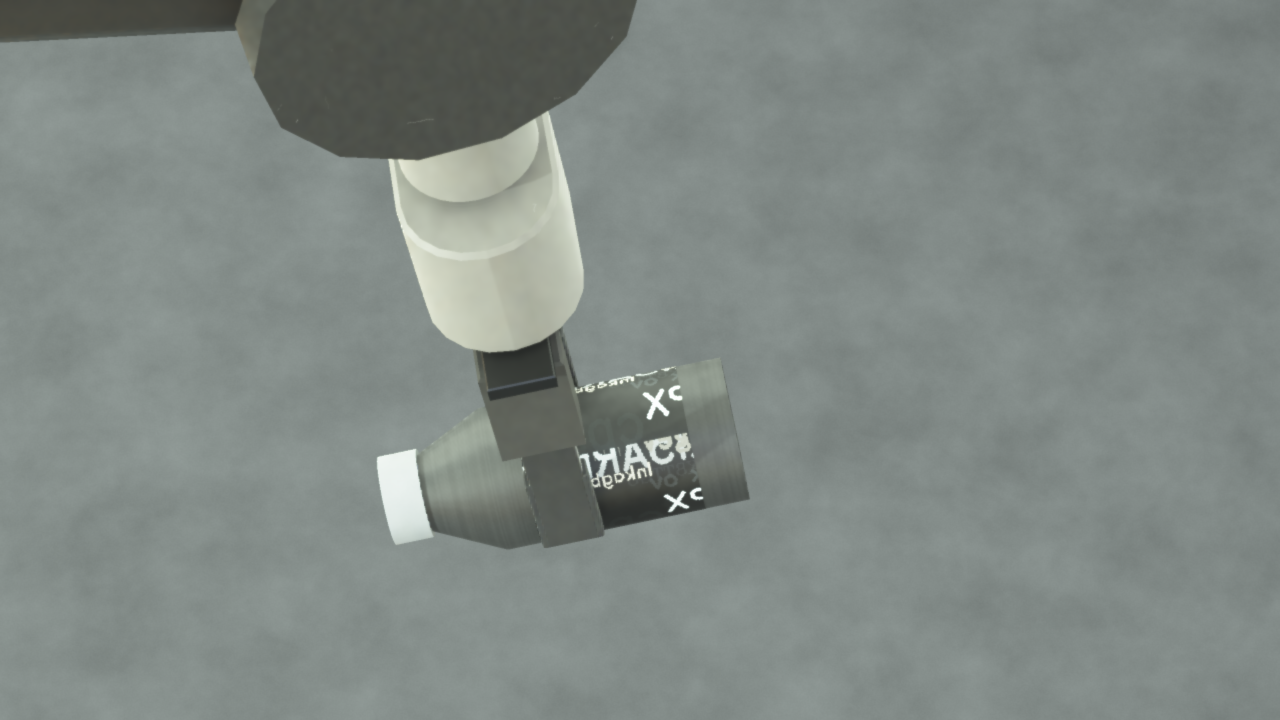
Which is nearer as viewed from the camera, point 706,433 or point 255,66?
point 255,66

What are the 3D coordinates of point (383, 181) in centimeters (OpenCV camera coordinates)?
(-17.3, -12.0, 270.2)

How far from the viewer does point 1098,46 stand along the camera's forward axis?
2768 mm

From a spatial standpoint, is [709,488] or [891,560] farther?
[891,560]

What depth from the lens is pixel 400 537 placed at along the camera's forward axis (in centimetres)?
132.9

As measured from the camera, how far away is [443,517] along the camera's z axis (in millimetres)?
1324

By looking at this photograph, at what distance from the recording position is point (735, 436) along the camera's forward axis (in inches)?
51.58

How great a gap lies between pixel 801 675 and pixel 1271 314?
0.418 m

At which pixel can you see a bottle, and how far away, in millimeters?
(626, 452), 1311 millimeters

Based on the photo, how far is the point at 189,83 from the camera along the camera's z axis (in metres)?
2.753

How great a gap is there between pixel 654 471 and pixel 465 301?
142 mm

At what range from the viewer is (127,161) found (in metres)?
2.713

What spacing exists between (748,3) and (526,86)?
5.620 ft

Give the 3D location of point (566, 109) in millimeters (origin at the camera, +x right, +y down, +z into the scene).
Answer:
(-50, -171, 2738)

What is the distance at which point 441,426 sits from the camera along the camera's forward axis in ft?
8.482

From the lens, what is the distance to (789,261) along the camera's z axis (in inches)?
104.79

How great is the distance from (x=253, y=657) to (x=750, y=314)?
16.06 inches

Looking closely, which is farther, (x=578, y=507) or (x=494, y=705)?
(x=494, y=705)
